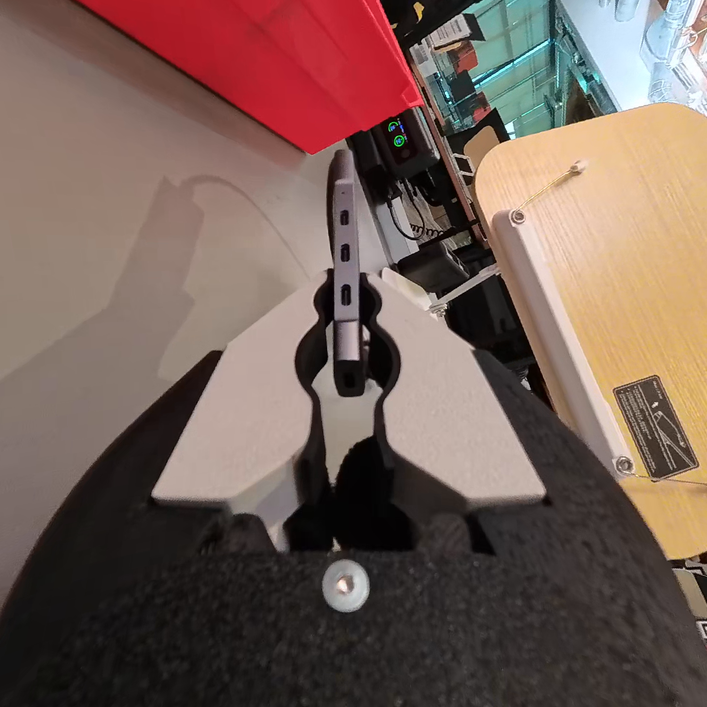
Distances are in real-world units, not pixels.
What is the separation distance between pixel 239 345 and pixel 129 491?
0.040 metres

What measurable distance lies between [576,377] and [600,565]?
25.5 centimetres

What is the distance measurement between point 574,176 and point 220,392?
0.360 meters

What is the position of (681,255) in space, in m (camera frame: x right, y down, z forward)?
(0.270, -0.082, 0.318)

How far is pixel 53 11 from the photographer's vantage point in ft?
0.475

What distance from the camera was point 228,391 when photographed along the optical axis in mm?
85

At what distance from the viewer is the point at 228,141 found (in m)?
0.227

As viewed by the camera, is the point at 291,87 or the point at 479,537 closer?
the point at 479,537

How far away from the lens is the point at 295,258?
25.3 cm

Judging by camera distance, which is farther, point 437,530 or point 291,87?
point 291,87

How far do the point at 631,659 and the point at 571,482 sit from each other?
0.083ft

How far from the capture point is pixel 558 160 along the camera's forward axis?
0.324 meters

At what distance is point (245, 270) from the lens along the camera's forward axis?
0.202 metres

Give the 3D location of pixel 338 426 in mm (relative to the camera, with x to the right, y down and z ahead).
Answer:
(-9, 41, 232)

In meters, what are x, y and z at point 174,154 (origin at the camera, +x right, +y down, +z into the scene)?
(-0.088, -0.098, 0.182)

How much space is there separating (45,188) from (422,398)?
138 millimetres

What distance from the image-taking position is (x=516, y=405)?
3.21 inches

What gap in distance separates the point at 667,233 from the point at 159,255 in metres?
0.383

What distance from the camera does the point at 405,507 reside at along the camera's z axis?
0.076 m

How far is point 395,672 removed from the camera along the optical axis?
46 mm
